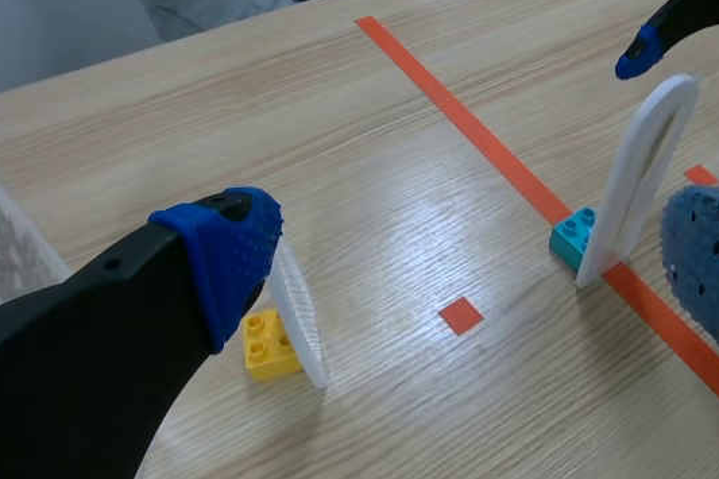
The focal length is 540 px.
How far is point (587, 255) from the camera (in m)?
0.311
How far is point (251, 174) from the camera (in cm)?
39.5
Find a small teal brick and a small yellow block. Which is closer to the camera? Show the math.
Small teal brick: at (569, 235), depth: about 33.5 cm
Small yellow block: at (270, 356), depth: about 28.3 cm
Compare the depths: 28.3 < 33.5
Closer: small yellow block
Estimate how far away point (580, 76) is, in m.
0.475
